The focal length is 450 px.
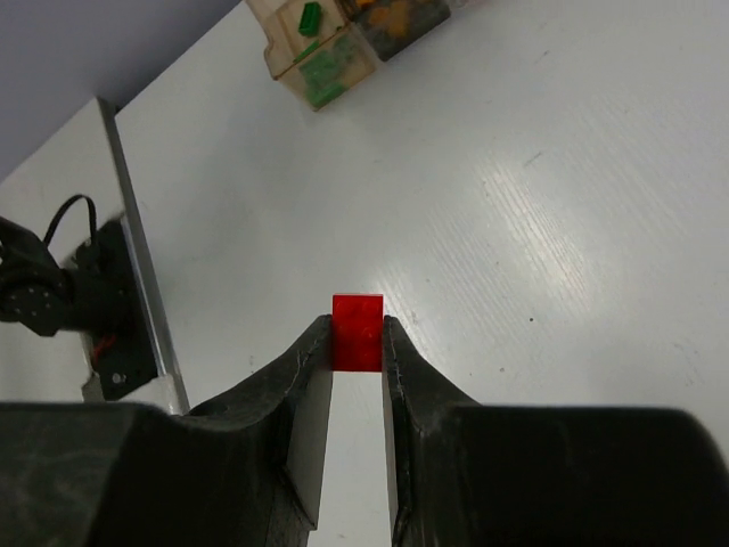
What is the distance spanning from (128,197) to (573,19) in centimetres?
49.7

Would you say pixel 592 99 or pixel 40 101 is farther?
pixel 40 101

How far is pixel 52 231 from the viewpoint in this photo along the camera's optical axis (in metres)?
0.545

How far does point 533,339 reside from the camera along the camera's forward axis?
0.315m

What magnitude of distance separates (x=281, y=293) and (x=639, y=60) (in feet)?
1.115

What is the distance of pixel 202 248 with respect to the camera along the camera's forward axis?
0.464 metres

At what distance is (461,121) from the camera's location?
14.66 inches

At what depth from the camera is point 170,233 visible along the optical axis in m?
0.488

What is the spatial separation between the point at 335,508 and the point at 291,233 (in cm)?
34.8

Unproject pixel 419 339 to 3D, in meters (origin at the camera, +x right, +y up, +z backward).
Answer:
(0.036, -0.053, -0.349)

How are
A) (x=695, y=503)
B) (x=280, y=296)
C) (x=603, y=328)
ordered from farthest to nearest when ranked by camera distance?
(x=280, y=296)
(x=603, y=328)
(x=695, y=503)

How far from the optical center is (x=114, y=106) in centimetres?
60.0

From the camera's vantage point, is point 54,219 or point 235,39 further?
point 54,219

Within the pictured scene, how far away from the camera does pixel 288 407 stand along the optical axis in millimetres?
77

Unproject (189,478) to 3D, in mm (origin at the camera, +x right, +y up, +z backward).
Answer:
(-13, -15, -31)

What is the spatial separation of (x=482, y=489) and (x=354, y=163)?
39.4cm

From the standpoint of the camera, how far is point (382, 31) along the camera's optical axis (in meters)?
0.384

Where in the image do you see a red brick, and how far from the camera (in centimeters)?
(358, 325), 13.4 centimeters
